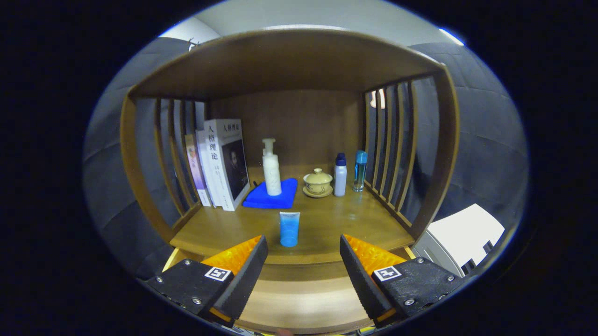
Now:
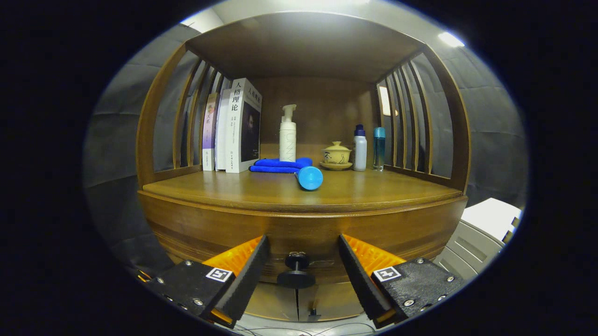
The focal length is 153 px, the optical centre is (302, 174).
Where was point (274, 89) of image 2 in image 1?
[252, 108]
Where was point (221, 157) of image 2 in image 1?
[216, 199]
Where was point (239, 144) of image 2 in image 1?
[228, 187]
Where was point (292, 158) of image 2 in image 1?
[278, 190]
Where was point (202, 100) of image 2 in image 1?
[181, 144]
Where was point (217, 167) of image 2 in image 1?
[215, 204]
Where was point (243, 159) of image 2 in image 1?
[234, 197]
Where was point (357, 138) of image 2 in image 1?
[337, 168]
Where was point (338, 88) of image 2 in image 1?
[321, 102]
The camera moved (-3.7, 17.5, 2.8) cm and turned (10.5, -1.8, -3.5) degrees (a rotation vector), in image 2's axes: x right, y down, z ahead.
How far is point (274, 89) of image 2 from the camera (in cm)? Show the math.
Match in image 1: (252, 108)
Lens distortion: too large to triangulate
Estimated depth ≈ 46.0 cm
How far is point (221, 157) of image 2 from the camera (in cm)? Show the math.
Match in image 1: (216, 199)
Lens distortion: too large to triangulate
Estimated depth ≈ 33.7 cm
